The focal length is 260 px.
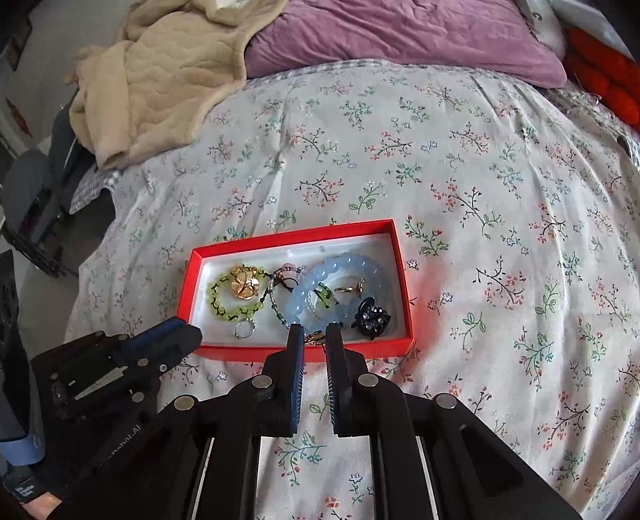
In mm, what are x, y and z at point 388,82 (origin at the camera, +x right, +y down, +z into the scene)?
(111, -287, 328)

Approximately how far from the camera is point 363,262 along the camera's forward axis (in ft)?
0.633

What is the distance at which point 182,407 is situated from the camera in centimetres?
5.9

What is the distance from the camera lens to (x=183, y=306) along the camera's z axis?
0.640 ft

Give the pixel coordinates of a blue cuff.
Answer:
[17, 447]

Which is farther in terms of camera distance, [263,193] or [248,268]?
[263,193]

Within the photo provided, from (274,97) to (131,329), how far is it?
428 mm

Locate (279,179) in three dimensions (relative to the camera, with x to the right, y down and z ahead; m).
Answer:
(-0.051, -0.104, 0.315)

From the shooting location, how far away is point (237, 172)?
35.4 cm

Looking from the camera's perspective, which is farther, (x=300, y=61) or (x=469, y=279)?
(x=300, y=61)

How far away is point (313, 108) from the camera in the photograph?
1.106 ft

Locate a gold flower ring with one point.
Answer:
[243, 286]

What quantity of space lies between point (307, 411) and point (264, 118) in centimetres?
40.9

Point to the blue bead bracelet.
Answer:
(344, 267)

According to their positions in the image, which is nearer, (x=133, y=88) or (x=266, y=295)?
(x=266, y=295)

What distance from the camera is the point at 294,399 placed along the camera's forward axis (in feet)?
0.233

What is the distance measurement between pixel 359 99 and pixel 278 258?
10.95 inches

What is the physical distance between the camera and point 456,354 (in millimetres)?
171

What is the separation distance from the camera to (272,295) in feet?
0.662

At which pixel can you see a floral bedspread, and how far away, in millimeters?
[489,235], 214 millimeters

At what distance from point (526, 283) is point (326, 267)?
7.44 inches

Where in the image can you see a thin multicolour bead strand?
[278,308]
